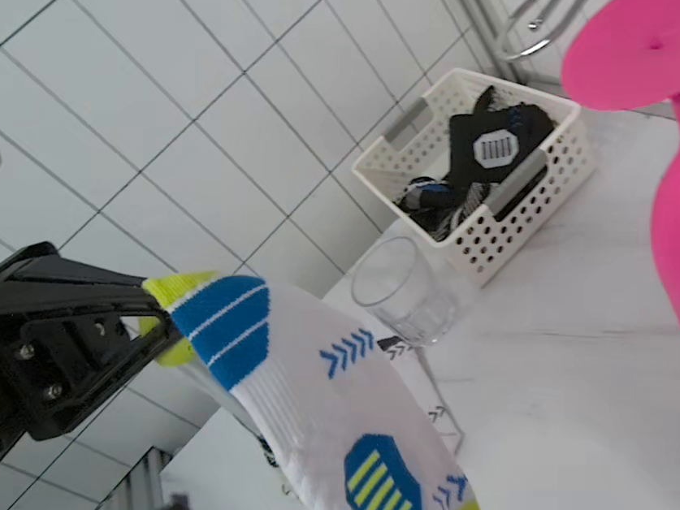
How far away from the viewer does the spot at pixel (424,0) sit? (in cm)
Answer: 75.5 centimetres
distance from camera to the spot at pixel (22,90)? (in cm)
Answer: 64.7 centimetres
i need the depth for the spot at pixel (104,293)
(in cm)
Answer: 26.4 centimetres
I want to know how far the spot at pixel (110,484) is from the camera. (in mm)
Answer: 831 millimetres
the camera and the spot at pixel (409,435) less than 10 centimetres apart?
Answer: no
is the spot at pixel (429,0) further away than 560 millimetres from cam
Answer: yes
